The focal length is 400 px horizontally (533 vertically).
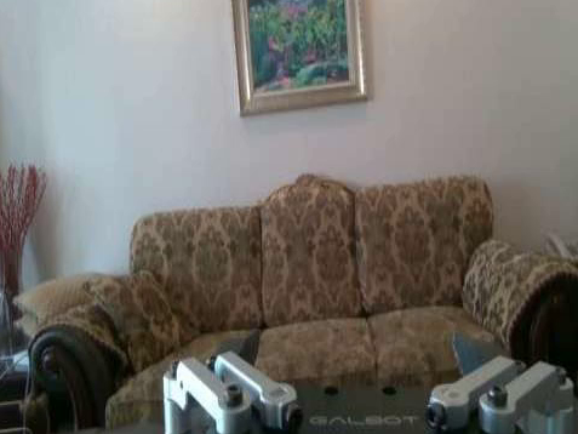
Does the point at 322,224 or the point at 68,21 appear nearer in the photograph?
the point at 322,224

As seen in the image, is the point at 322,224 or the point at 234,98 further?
the point at 234,98

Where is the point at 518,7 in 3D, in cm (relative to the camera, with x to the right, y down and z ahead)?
(140.7, -96.6, 227.1)

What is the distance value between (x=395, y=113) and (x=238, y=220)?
108.0cm

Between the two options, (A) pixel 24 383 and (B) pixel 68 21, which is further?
(B) pixel 68 21

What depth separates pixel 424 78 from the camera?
237.1cm

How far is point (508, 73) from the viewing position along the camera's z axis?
2298mm

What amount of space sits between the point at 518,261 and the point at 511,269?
0.161ft

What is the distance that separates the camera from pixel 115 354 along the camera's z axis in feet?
5.88

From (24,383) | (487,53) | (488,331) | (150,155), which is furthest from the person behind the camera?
(150,155)

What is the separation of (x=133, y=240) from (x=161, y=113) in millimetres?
647

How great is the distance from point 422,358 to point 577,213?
151.8cm

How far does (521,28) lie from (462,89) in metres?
0.46

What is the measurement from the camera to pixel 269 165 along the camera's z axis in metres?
2.51

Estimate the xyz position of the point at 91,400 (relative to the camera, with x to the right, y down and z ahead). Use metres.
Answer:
(-0.814, 0.572, 1.724)

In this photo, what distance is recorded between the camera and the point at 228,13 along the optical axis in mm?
2501

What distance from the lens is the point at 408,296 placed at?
2031 mm

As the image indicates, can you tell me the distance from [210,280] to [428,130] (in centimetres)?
146.5

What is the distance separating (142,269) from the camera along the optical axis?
2.29 m

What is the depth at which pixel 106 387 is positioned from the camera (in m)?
1.74

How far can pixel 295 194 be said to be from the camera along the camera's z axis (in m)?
2.28

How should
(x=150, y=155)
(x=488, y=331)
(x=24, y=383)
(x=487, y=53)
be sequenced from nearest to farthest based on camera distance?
(x=488, y=331) < (x=24, y=383) < (x=487, y=53) < (x=150, y=155)

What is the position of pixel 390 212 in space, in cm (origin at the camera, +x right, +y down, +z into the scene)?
(56.1, -1.8, 212.3)
